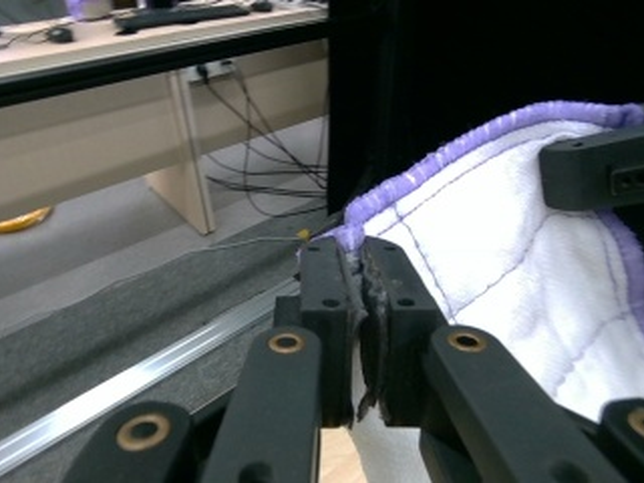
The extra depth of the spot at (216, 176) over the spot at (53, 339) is 2.7 ft.
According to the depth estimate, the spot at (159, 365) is 3.9 ft from the camera.
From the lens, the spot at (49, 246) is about 5.5 ft away.
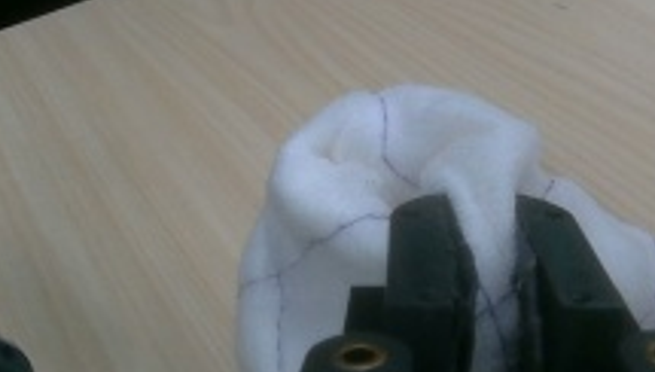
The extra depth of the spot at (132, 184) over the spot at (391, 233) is 0.7 ft.
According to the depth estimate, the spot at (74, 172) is 1.0 ft from the camera.
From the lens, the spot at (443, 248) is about 0.3 ft away.
